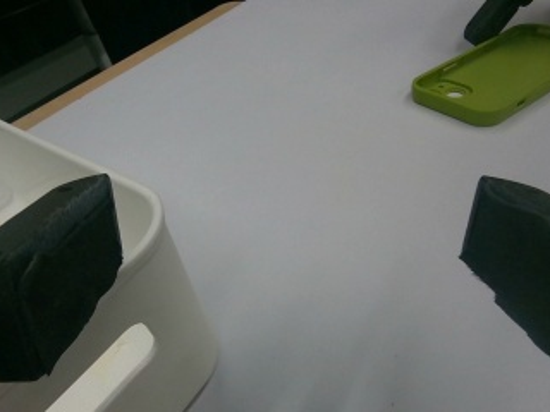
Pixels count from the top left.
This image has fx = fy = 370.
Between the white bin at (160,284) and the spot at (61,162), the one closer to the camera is the white bin at (160,284).
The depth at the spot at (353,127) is 30 cm.
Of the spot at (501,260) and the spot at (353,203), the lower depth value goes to the spot at (501,260).
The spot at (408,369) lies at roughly 16 cm from the camera.
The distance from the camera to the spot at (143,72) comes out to 46 cm.
